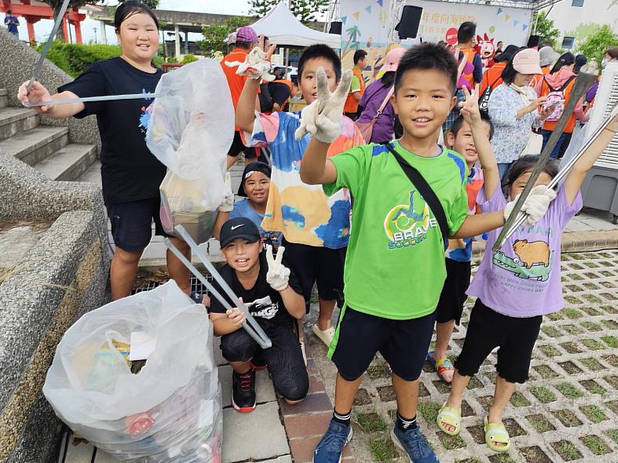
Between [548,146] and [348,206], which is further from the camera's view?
[348,206]

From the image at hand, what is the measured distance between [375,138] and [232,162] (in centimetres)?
148

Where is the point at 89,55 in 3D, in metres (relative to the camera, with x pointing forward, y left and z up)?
(9.10, 4.89, 3.93)

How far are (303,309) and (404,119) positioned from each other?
47.1 inches

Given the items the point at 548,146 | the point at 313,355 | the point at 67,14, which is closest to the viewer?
the point at 548,146

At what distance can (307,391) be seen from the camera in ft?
7.45

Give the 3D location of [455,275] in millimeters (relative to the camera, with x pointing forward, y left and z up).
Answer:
(2355, -841, -251)

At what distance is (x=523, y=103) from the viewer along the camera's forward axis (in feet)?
12.3

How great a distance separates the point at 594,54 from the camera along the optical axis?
18168mm

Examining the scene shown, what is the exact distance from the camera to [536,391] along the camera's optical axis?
8.05ft

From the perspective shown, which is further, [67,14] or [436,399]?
[67,14]

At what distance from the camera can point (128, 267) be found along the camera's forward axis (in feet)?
8.33

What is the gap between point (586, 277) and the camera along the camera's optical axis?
3.89 metres

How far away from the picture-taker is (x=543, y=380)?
2.56 metres

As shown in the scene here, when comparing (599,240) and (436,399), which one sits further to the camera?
(599,240)

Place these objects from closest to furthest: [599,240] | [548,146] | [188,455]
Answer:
[548,146], [188,455], [599,240]

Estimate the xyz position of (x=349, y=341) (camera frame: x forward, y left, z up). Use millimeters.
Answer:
(1801, -180, -486)

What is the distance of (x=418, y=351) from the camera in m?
1.81

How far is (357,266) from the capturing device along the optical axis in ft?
5.62

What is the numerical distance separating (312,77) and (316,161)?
1.04m

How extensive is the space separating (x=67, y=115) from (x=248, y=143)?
2.94 feet

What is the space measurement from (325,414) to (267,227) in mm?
1083

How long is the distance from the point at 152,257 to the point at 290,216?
1.68 m
